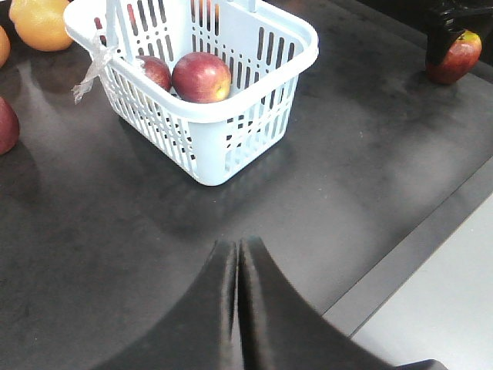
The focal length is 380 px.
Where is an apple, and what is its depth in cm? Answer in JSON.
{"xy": [201, 77], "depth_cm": 50.5}
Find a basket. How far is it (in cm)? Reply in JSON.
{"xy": [266, 45], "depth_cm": 47.4}
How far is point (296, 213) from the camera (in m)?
0.445
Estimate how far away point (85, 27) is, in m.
0.433
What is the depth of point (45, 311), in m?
0.368
